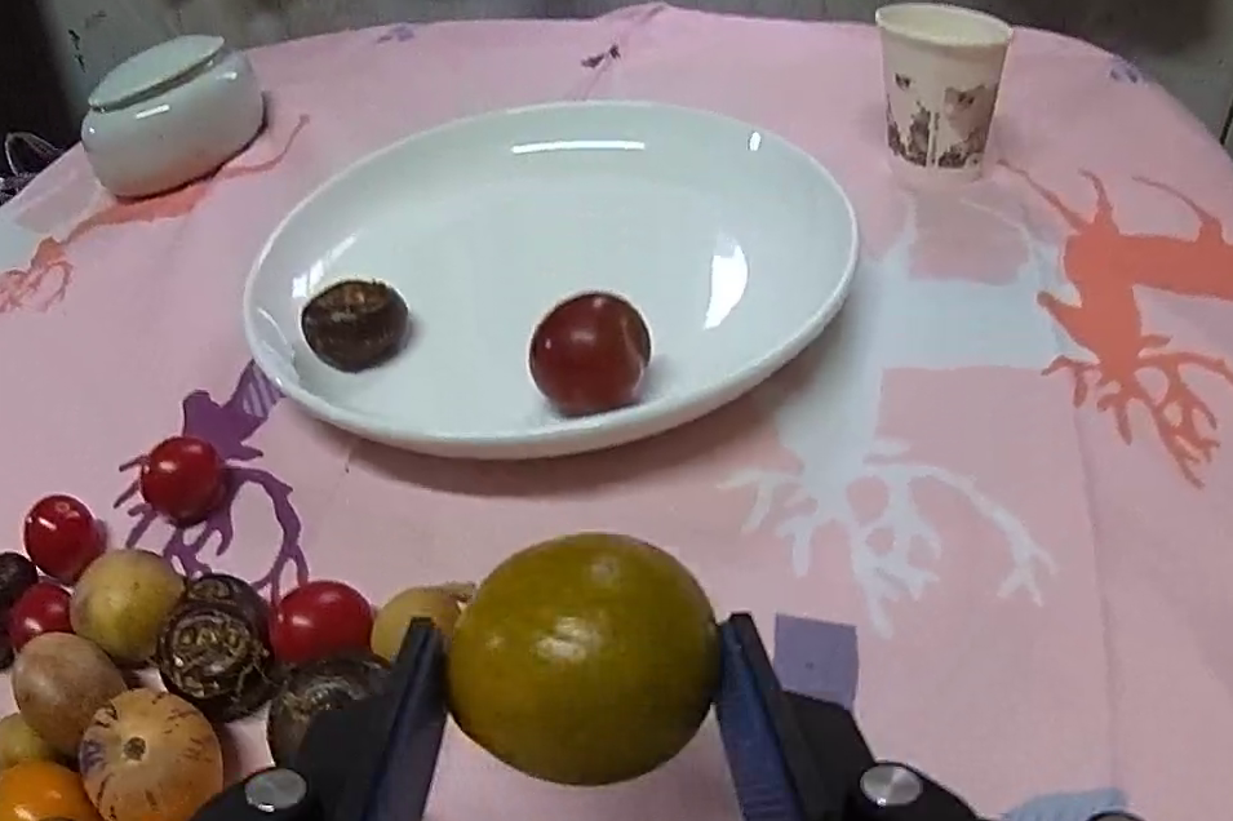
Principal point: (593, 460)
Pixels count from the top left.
Please provide the camera-relative position of the red plum as an (x, y, z) triple in centimeters, using the convention x right, y down, z forward.
Answer: (0.2, -2.7, 25.2)
pos of the white lidded ceramic jar relative to cam, x right, y down, z forward, in centimeters
Answer: (-27.8, -21.8, 44.4)
What are the camera-frame x, y, z coordinates of the paper cup, in centimeters? The axes are x right, y down, z forward.
Answer: (17.3, -16.8, 33.4)
